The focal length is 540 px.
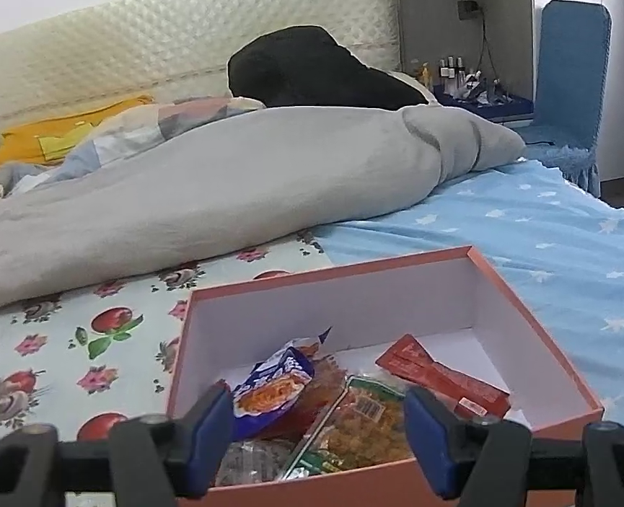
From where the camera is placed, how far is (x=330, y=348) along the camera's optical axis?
643 millimetres

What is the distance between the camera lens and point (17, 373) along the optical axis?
2.186 ft

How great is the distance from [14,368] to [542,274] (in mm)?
778

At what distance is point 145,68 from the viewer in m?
2.016

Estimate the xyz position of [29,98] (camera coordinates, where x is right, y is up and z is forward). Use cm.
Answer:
(-117.9, 65.5, 195.3)

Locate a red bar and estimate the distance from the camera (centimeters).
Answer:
[444, 375], 53.5 centimeters

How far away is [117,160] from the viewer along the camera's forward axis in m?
1.230

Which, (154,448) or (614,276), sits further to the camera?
(614,276)

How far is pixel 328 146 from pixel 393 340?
1.718 feet

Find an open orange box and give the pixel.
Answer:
(534, 314)

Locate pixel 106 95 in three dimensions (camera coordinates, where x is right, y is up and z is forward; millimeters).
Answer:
(-842, 651, 2016)

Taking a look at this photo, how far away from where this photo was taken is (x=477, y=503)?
6.5 cm

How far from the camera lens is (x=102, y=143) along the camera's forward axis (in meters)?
1.244

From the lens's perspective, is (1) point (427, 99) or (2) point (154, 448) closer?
(2) point (154, 448)

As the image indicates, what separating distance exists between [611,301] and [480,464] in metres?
0.692

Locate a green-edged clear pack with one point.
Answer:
[364,425]

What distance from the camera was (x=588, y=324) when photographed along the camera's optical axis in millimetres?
611

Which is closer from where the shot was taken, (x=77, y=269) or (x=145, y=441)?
(x=145, y=441)

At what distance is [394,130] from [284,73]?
482mm

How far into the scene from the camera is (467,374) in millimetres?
575
